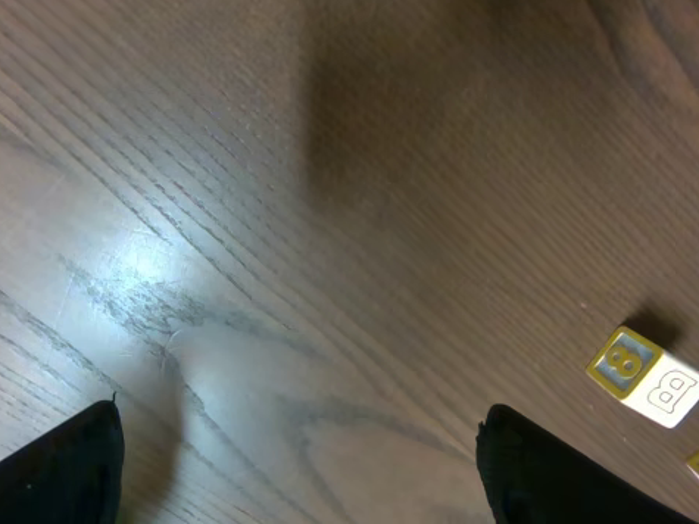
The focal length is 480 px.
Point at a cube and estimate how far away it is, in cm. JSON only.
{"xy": [657, 384], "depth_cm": 20.9}
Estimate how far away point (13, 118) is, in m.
0.197
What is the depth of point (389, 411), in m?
0.244
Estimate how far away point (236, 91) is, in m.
0.198
